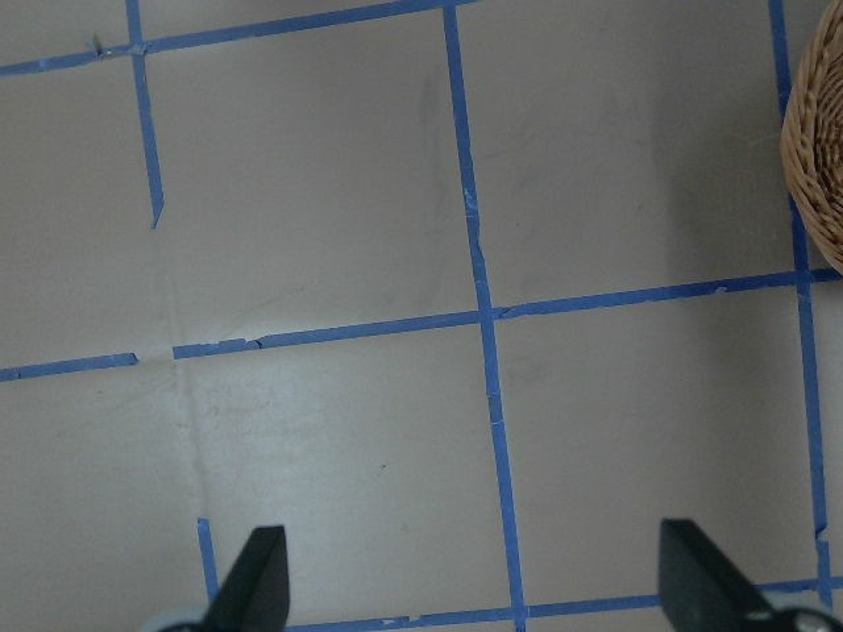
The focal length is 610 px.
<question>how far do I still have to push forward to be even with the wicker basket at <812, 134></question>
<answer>approx. 240mm</answer>
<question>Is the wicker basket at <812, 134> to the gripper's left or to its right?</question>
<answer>right</answer>
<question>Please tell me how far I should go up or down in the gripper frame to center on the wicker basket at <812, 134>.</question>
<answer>up: 146mm</answer>
